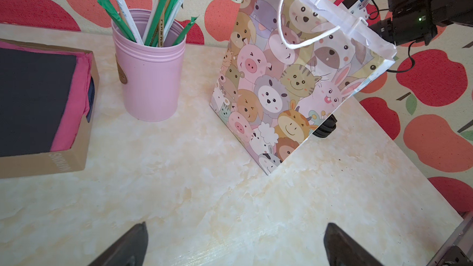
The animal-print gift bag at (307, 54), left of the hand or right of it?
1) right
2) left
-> 1)
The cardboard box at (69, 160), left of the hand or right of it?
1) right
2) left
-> 2)
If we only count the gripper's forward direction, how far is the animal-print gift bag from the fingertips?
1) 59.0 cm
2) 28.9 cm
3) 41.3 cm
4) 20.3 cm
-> 4)
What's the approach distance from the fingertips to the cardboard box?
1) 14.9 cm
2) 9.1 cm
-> 1)
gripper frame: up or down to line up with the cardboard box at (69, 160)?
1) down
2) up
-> 1)
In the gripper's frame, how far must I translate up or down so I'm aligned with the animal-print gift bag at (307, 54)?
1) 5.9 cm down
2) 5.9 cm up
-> 2)
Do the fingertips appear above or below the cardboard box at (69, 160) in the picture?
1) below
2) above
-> 1)
